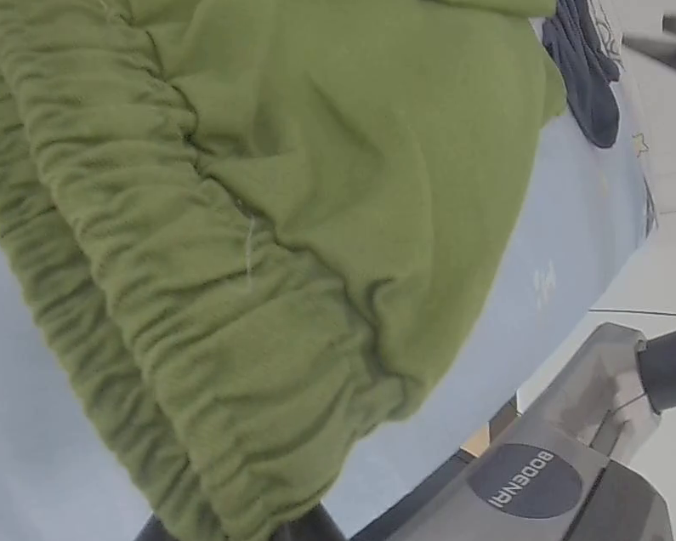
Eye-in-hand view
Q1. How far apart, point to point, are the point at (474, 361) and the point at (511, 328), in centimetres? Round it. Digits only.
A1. 6

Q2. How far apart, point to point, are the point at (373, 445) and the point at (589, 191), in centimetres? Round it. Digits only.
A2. 47

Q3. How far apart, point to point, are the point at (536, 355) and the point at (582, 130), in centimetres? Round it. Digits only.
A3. 33

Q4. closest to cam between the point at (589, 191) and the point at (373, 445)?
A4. point at (373, 445)

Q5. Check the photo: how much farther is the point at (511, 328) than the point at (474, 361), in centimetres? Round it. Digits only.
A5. 4

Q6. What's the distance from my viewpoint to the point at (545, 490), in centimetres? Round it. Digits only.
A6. 26

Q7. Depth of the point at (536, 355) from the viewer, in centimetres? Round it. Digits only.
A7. 36

